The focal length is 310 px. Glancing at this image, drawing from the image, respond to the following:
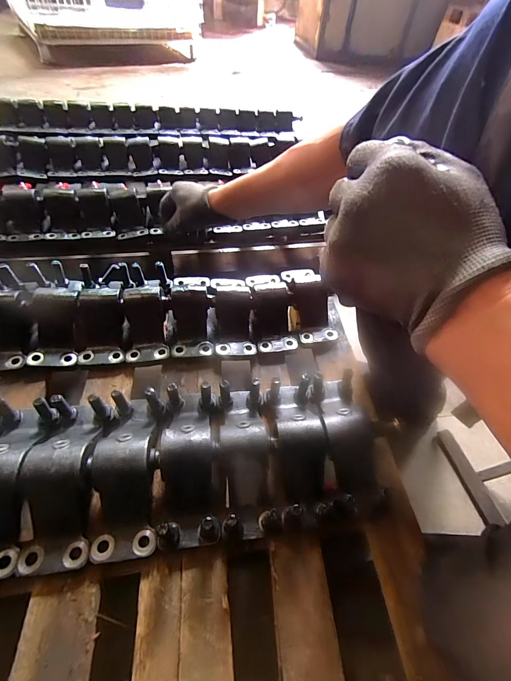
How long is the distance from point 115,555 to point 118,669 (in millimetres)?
209

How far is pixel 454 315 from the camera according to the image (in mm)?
166

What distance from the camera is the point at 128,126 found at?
1324 mm

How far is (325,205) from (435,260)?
1.115 ft

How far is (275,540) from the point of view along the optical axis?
447 millimetres

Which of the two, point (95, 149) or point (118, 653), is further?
point (95, 149)

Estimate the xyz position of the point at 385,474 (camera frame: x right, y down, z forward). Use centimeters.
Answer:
(21.2, 21.7, 50.3)

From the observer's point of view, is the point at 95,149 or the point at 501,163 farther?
the point at 95,149

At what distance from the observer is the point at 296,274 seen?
76.9 cm

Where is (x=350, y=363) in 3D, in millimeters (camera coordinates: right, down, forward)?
(195, 45, 633)

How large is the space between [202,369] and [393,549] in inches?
16.40

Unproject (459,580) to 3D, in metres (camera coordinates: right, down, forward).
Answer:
(0.268, 0.314, 0.404)

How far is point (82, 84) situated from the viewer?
6.596 ft

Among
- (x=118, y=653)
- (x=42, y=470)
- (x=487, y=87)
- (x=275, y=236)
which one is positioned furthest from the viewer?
(x=275, y=236)

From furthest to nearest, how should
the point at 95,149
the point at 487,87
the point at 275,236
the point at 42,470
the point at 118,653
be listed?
the point at 95,149 > the point at 275,236 > the point at 118,653 > the point at 42,470 > the point at 487,87

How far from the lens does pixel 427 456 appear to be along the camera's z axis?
0.65m

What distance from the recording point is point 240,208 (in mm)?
487

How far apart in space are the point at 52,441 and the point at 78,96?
92.50 inches

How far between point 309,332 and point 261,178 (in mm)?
310

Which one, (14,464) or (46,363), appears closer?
(14,464)

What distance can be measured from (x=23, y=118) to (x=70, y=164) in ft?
1.24

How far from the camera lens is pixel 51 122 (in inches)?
49.17

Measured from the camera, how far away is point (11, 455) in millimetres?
419
